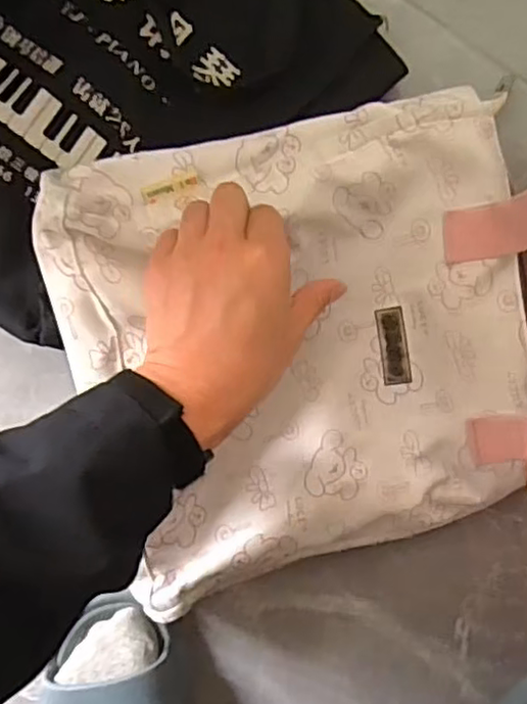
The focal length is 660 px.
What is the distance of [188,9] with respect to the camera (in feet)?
1.721

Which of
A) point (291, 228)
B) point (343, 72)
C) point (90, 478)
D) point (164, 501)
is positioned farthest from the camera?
point (343, 72)

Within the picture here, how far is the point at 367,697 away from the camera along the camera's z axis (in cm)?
52.9

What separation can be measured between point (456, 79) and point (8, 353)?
0.415 metres

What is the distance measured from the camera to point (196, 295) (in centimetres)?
38.0

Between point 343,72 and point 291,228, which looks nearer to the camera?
point 291,228

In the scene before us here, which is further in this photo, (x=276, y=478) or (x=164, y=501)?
(x=276, y=478)

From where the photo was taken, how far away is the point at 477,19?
526mm

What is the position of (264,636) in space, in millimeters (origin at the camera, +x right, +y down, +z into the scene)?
(0, 238, 539)

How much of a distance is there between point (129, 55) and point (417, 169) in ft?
0.771

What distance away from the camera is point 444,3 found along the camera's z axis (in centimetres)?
52.7

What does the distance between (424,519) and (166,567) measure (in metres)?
0.194

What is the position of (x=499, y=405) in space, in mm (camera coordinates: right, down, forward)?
(165, 37, 448)

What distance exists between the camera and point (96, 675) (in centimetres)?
50.4

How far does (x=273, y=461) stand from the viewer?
48.9 centimetres

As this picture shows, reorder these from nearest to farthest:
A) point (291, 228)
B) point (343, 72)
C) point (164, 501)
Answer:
point (164, 501), point (291, 228), point (343, 72)

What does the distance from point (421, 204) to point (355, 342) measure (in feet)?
0.363

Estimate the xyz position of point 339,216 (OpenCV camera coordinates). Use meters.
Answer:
(0.055, -0.097, 0.479)

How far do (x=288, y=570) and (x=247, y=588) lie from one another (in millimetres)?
37

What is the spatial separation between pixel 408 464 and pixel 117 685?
27.5cm

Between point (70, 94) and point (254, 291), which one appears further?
point (70, 94)

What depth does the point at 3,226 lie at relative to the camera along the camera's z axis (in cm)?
52.8

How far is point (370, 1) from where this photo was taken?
527 mm
